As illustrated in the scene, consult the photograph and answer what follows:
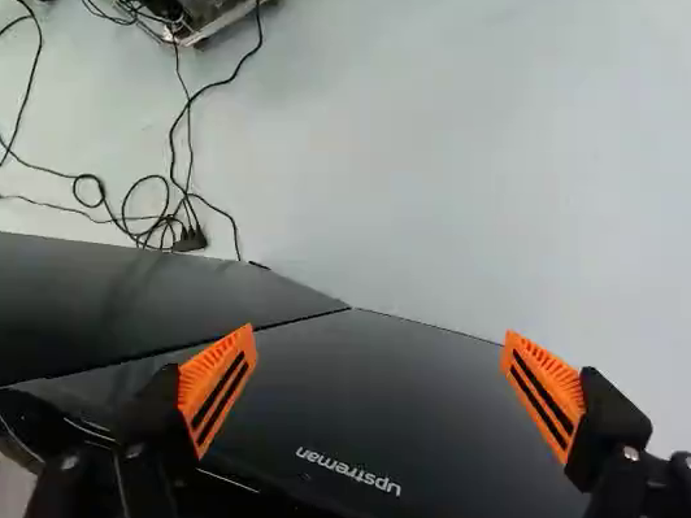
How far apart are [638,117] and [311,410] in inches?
43.05

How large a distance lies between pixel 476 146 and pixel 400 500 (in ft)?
3.10

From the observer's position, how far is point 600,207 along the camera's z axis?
2.547ft

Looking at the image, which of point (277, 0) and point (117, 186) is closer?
point (277, 0)

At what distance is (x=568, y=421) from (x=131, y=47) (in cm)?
186.3

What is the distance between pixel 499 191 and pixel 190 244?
3.481 ft

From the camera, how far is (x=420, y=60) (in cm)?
97.8

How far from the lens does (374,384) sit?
337 millimetres

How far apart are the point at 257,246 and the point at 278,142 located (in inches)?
14.55

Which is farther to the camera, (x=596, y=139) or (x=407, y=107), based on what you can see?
(x=407, y=107)

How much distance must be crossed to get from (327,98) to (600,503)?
117.9 cm

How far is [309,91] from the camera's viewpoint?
1102 millimetres

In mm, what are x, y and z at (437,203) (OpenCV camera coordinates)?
(282, -171, 930)

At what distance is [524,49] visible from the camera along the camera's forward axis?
873 mm

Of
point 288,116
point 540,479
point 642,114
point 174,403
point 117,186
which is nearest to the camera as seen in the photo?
point 174,403

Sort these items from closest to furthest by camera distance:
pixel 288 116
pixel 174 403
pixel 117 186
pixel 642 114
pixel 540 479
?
pixel 174 403
pixel 540 479
pixel 642 114
pixel 288 116
pixel 117 186

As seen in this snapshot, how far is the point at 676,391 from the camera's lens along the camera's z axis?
2.211 ft

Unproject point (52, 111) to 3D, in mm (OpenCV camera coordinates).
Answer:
(-1314, -667, 1541)

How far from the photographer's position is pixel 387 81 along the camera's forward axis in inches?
39.79

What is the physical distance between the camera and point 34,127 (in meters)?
1.58

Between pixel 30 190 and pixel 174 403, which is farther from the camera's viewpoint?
pixel 30 190

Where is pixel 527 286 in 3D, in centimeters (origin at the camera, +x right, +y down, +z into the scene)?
(51.7, 7.7, 82.3)

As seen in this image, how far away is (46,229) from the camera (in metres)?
1.48
